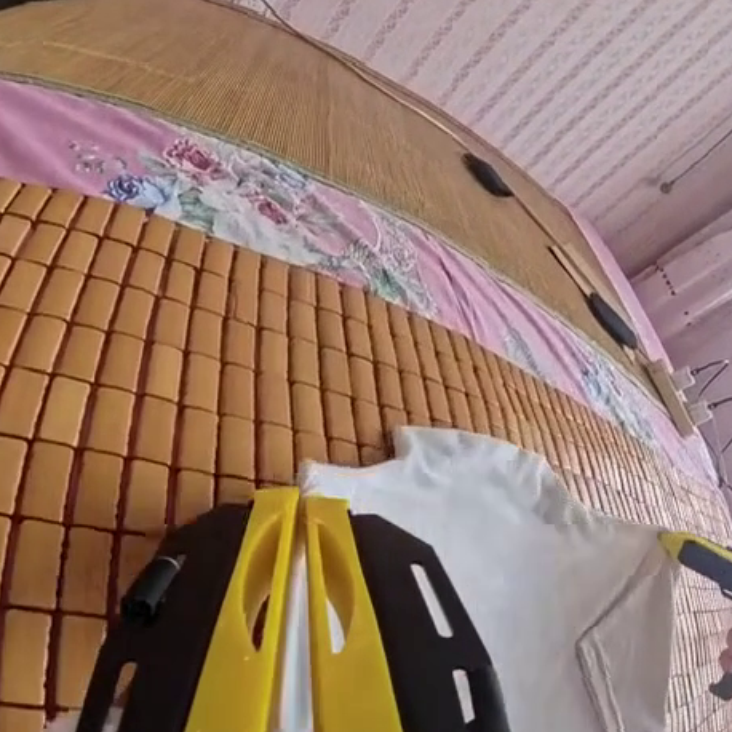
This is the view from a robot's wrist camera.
(1) Which is farther out, point 456,214 or the white short sleeve shirt at 529,649?
a: the white short sleeve shirt at 529,649
b: point 456,214
Solution: b
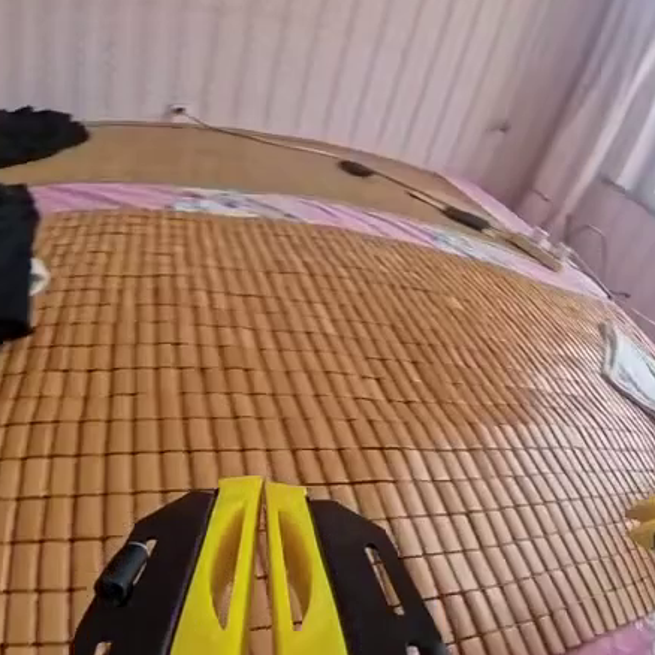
(2) Which is farther out, the white short sleeve at 645,380 or point 604,561?
a: the white short sleeve at 645,380
b: point 604,561
Solution: a
